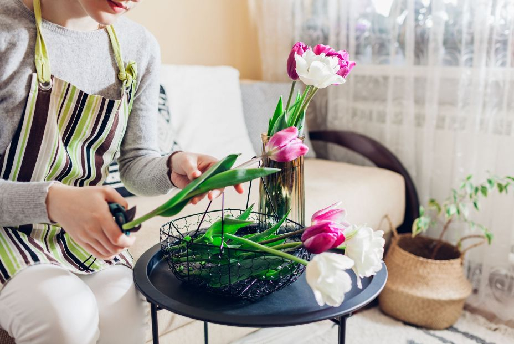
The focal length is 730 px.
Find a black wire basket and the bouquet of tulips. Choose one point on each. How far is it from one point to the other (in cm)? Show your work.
Black wire basket: at (228, 260), depth ≈ 125.8 cm
Bouquet of tulips: at (313, 78), depth ≈ 135.7 cm
Difference in the image plane ≈ 36.1 cm
Depth difference = 135.7 − 125.8 = 9.9 cm
Straight-line distance = √(difference in the image plane² + depth difference²) = √(36.1² + 9.9²) = 37.4 cm
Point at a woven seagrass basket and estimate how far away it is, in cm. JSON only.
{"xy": [424, 282], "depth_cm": 218.4}
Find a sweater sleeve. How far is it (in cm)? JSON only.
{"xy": [144, 133], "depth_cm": 160.8}
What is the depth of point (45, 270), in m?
1.315
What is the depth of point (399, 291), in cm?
222.1
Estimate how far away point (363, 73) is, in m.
2.595
